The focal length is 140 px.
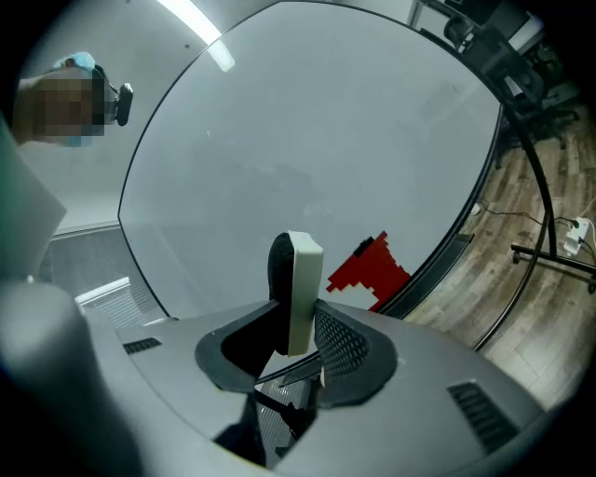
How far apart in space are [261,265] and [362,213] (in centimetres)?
17.0

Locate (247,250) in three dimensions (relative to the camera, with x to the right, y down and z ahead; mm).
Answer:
(-82, 25, 219)

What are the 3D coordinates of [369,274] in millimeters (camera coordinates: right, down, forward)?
(103, 57, 187)

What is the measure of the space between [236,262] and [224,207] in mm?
95

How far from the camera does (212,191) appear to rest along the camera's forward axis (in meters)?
0.22

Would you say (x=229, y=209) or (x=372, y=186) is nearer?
(x=372, y=186)

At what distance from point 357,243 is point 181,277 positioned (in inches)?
14.63

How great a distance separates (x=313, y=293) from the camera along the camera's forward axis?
0.334 ft

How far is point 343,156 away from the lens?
0.17m

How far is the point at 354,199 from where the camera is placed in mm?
179

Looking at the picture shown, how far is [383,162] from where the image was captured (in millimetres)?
164

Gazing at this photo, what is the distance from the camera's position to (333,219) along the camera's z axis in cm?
18.8

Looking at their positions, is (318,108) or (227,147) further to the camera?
(227,147)

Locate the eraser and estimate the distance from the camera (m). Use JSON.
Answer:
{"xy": [293, 292], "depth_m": 0.099}

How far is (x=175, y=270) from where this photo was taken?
26.7cm

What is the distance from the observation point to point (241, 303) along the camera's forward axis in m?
0.24

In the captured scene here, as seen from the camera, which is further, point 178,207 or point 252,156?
point 178,207

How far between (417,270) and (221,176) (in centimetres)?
34.9
